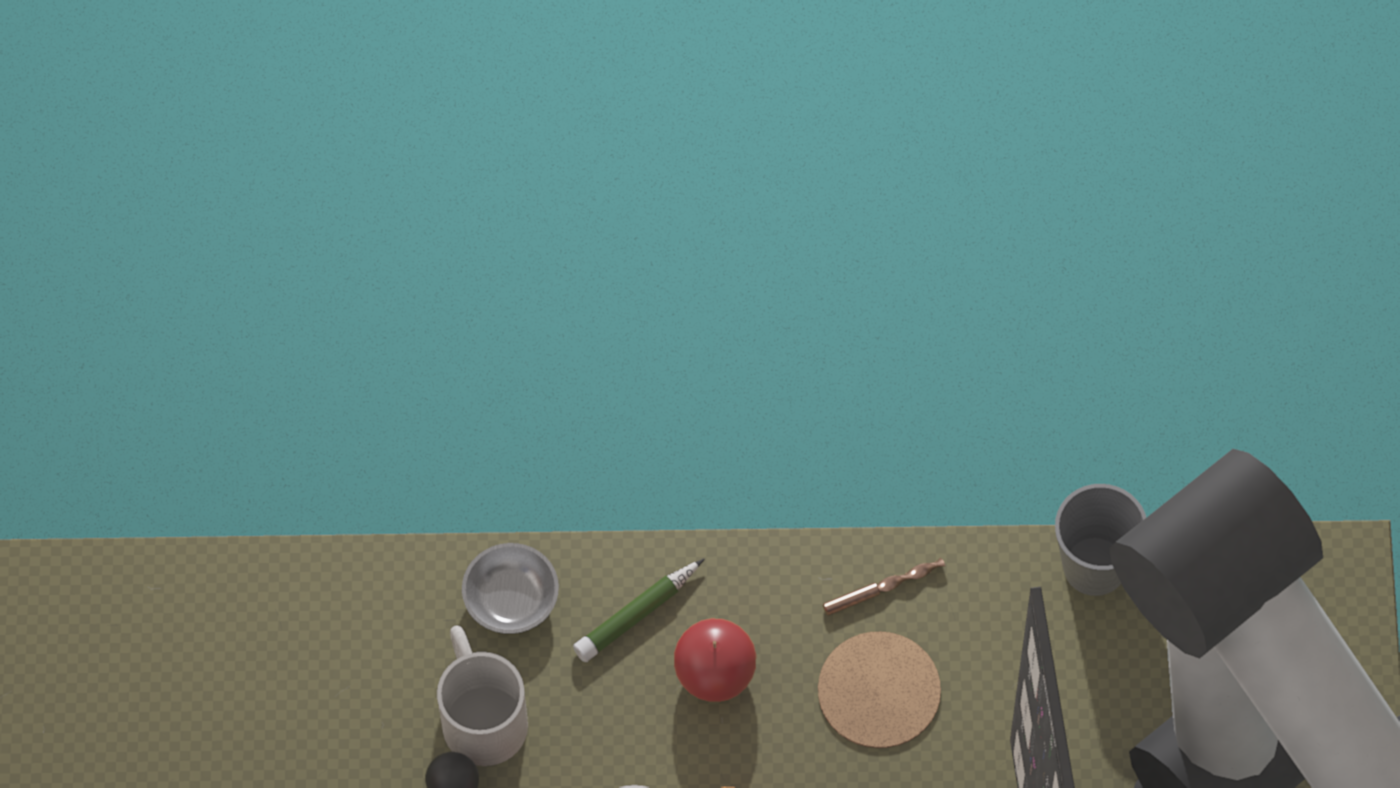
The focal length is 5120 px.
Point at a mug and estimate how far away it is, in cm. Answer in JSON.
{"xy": [482, 705], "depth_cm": 408.6}
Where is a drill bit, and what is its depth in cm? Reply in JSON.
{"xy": [878, 588], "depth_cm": 411.6}
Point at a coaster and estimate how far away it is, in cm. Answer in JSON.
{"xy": [879, 690], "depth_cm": 408.8}
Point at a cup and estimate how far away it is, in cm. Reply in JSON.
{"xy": [1094, 534], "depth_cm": 413.3}
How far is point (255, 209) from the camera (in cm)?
501.9
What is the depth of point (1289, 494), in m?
3.56
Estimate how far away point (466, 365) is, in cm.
495.0
